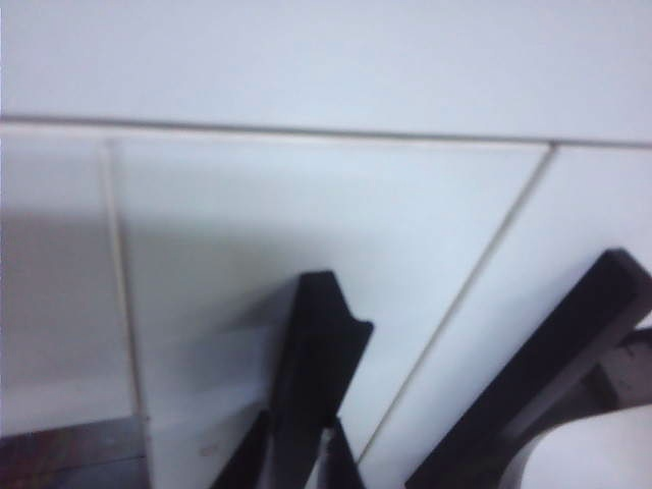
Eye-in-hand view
Prompt: camera to pixel [220, 217] longer than camera to pixel [369, 349]?
Response: no

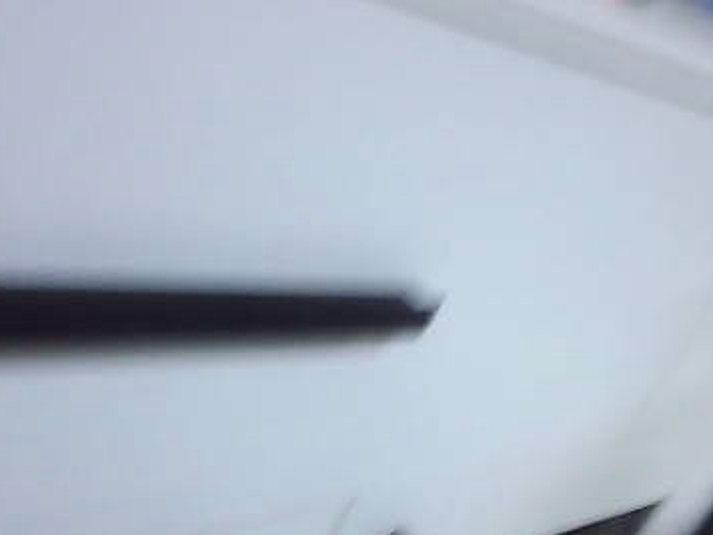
Prompt: camera to pixel [139, 123] longer than camera to pixel [593, 373]?
Response: no

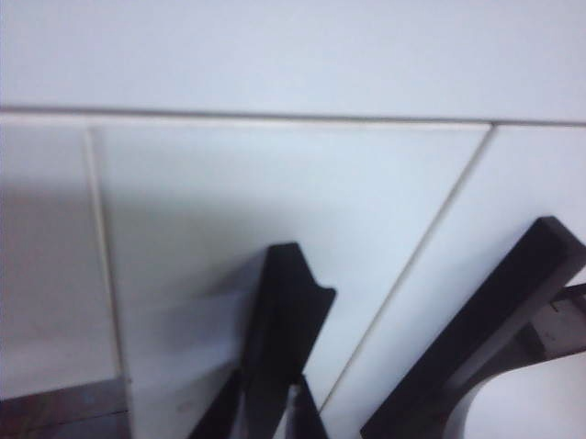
Prompt: camera to pixel [417, 393] longer than camera to pixel [260, 351]?
Response: yes

